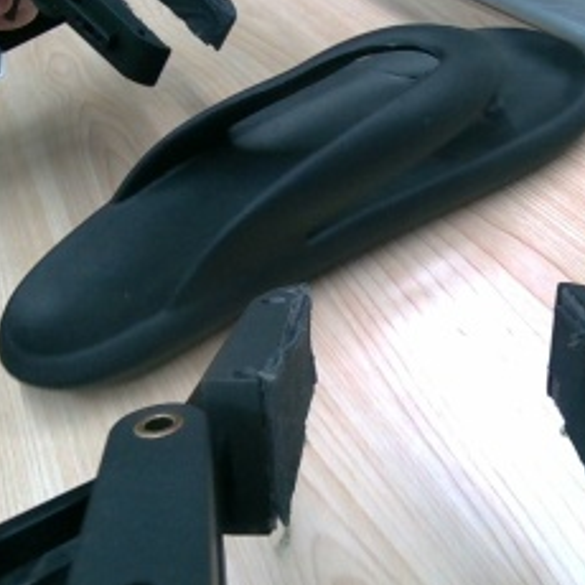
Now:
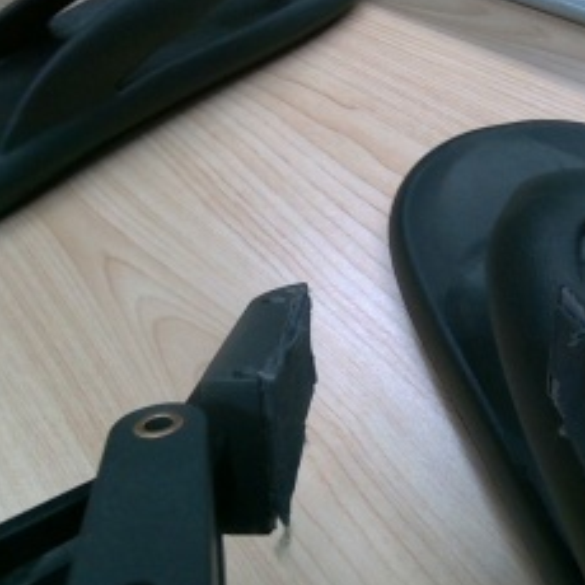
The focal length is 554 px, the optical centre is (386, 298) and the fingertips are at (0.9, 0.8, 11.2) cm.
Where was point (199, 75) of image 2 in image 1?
[399, 218]
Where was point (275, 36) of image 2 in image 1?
[493, 172]
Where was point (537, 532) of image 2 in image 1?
out of view
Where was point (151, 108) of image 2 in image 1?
[338, 255]
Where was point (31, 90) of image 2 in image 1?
[212, 245]
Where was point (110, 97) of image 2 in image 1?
[297, 248]
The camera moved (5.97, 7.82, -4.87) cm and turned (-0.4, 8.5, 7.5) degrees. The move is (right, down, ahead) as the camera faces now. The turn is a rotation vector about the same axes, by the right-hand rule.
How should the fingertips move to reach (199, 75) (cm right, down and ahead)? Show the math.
In image 1: (399, 218)
Lens distortion: small
Corrected for the turn = (399, 218) rotated by (0.4, -8.5, -7.5) degrees = (306, 218)
Parallax in y = 218 - 75 = 143 px
Pixels from centre = 218 - 298 = -80 px
Depth = (focal length * move down - pixels from centre * move ahead) / parallax = (554 * 7.82 - (-80) * (-4.87)) / 143 = (4332.28 - 389.6) / 143 = 3942.68 / 143 = 27.6 cm
Right of the camera = (x - centre x) * depth / focal length = (199 - 386) * 27.6 / 554 = -9.3 cm
Down from the camera = (y - centre y) * depth / focal length = (75 - 298) * 27.6 / 554 = -11.1 cm
Offset = (right, down, depth) - fingertips = (-9.3, -11.1, 27.6) - (0.9, 0.8, 11.2) = (-10.2, -11.9, 16.4) cm
Between the fingers? no
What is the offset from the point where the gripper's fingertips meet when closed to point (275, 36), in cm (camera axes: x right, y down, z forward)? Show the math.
In image 1: (493, 172)
Lens distortion: small
Corrected for the turn = (493, 172) rotated by (0.4, -8.5, -7.5) degrees = (393, 162)
Parallax in y = 162 - 36 = 126 px
Pixels from centre = 162 - 298 = -136 px
Depth = (focal length * move down - pixels from centre * move ahead) / parallax = (554 * 7.82 - (-136) * (-4.87)) / 126 = (4332.28 - 662.32) / 126 = 3669.96 / 126 = 29.1 cm
Right of the camera = (x - centre x) * depth / focal length = (275 - 386) * 29.1 / 554 = -5.8 cm
Down from the camera = (y - centre y) * depth / focal length = (36 - 298) * 29.1 / 554 = -13.8 cm
Offset = (right, down, depth) - fingertips = (-5.8, -13.8, 29.1) - (0.9, 0.8, 11.2) = (-6.7, -14.6, 17.9) cm
Between the fingers? no
